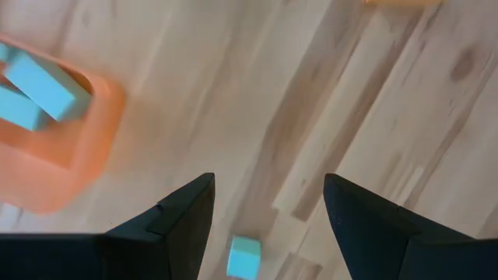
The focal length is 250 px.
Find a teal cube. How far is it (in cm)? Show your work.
Position in the image: (243, 257)
Opposite edges: (228, 256), (261, 260)
Span in the image = sqrt((261 - 228)^2 + (260 - 256)^2) = 33 px
True span ≈ 3.4 cm
Distance = focal length * true span / span in the image = 250 * 3.4 / 33 = 25.8 cm
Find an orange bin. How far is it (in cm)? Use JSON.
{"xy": [57, 147], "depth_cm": 26.7}
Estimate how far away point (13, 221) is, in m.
0.279
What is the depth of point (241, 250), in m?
0.260
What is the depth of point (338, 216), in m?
0.093
